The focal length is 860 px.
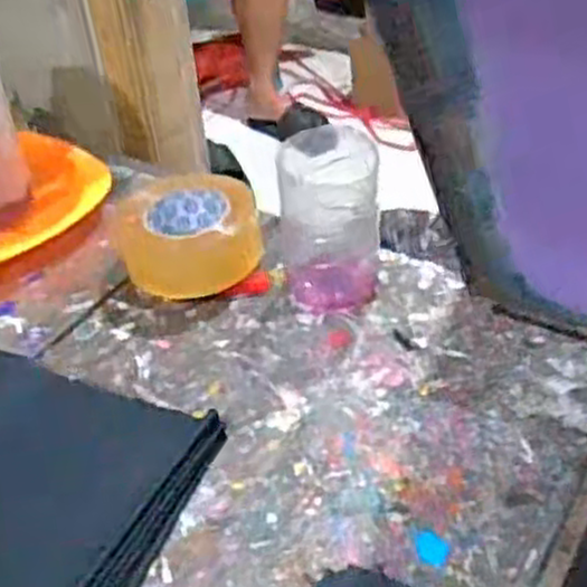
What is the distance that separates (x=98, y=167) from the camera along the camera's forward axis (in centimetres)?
87.8

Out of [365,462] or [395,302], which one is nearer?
[365,462]

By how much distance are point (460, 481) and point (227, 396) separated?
0.20 m

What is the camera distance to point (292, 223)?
74.3cm

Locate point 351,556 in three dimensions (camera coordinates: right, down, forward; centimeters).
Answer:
(3.9, 17.5, 56.0)

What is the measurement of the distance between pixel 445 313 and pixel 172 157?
1.304ft

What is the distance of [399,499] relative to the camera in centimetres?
59.2

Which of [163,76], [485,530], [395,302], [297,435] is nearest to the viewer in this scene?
[485,530]

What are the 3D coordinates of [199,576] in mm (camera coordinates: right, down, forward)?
(-62, 185, 553)

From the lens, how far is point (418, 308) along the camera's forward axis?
0.74 meters

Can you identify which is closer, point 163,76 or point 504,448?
point 504,448

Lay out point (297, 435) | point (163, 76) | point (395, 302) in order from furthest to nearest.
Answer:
point (163, 76)
point (395, 302)
point (297, 435)

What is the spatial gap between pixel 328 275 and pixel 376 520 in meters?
0.24

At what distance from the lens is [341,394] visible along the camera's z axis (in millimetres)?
674

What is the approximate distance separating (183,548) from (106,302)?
0.904 feet

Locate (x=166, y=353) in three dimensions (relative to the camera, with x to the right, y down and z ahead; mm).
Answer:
(-107, 51, 724)

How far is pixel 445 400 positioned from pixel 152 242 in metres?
0.32

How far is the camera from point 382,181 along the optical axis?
71.6 cm

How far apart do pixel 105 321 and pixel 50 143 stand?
0.23 metres

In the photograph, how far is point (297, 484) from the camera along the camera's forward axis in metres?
0.61

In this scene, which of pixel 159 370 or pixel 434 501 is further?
pixel 159 370

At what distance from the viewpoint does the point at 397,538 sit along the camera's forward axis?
1.864 feet

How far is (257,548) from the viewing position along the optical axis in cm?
56.9
